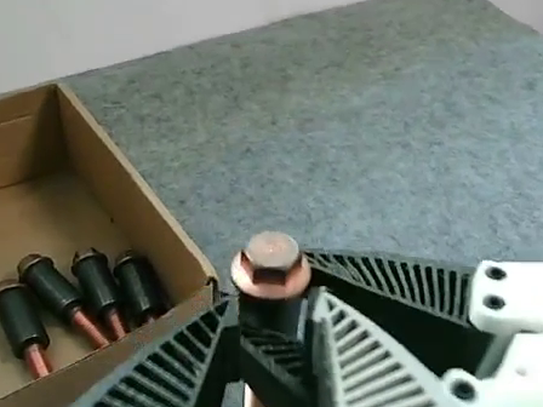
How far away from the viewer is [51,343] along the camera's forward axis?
11.21 inches

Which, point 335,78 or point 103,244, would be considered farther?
point 335,78

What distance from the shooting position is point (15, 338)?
0.884 ft

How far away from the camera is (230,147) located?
1.398ft

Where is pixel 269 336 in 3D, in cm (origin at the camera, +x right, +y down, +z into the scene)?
(0.0, 3.4, 13.9)

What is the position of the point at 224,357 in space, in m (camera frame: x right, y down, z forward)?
(-0.010, 0.033, 0.117)

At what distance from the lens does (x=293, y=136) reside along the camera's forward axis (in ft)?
1.456

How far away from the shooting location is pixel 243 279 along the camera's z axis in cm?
13.6

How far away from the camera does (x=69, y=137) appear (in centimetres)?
36.4

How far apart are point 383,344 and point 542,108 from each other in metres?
0.476

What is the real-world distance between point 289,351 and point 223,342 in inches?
0.99

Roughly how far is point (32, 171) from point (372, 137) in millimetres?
260

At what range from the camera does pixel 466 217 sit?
1.286 feet

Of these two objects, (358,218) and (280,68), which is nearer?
(358,218)

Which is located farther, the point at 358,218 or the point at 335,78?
the point at 335,78

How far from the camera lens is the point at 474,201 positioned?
0.406 meters

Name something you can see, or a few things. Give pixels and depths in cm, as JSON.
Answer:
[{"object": "black sleeve", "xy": [269, 321], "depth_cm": 14.0}]

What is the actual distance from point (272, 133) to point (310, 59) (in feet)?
0.431
